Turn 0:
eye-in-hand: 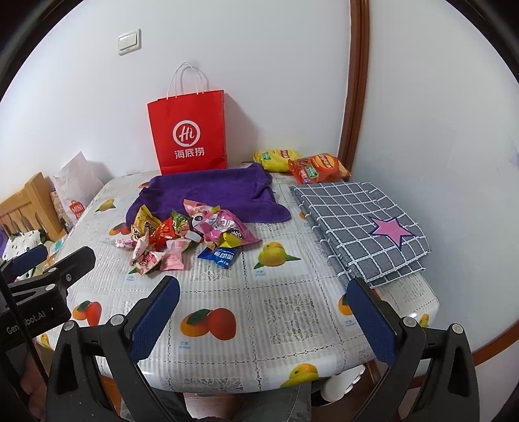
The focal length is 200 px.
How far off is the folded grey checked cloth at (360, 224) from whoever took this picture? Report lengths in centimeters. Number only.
41.4
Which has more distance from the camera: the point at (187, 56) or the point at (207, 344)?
point at (187, 56)
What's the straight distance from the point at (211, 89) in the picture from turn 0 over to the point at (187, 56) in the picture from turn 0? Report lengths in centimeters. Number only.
15.1
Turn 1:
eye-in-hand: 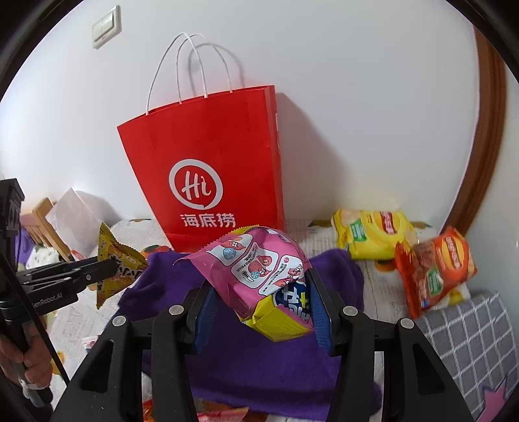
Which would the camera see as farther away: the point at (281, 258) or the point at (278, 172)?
point at (278, 172)
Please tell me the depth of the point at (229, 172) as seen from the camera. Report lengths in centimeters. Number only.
25.0
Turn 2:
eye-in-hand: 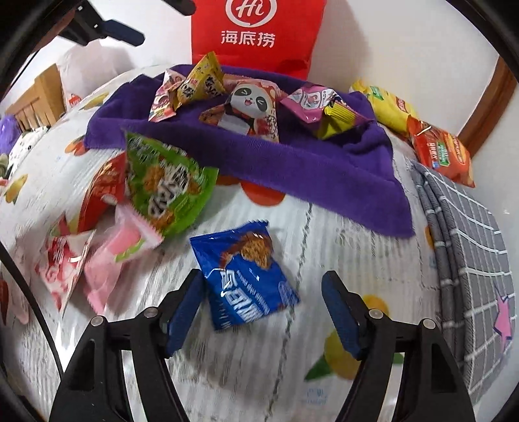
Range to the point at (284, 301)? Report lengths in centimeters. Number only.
11.5
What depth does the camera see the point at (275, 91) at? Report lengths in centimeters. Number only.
16.7
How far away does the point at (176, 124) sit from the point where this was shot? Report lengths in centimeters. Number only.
14.3
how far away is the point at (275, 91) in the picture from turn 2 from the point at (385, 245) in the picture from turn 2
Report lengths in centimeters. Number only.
17.5
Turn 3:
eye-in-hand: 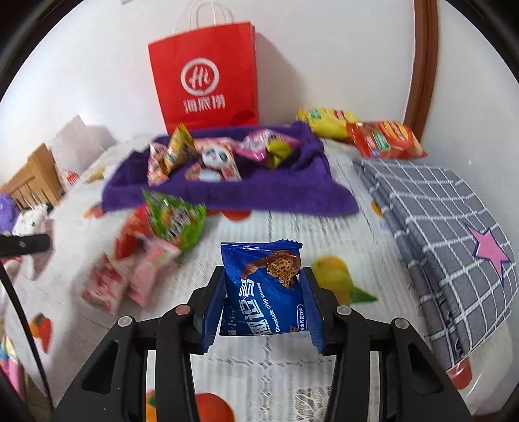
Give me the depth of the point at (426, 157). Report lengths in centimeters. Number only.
33.6
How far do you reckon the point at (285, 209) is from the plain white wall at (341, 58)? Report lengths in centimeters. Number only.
45.7
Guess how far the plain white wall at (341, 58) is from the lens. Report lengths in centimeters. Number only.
36.1
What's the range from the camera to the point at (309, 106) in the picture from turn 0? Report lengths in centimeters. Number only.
63.4
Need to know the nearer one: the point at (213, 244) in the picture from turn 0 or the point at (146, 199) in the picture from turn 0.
point at (213, 244) in the picture from turn 0
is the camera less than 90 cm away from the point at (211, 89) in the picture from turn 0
yes
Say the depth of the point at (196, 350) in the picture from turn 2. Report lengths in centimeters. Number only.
9.3
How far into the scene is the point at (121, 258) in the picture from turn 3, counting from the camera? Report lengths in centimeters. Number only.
18.7
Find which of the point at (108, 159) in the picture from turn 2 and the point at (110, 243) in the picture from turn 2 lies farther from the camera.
point at (108, 159) in the picture from turn 2
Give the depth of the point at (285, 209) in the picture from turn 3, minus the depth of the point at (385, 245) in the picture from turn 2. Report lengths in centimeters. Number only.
9.1
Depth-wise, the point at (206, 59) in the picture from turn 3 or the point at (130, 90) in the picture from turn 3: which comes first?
point at (206, 59) in the picture from turn 3
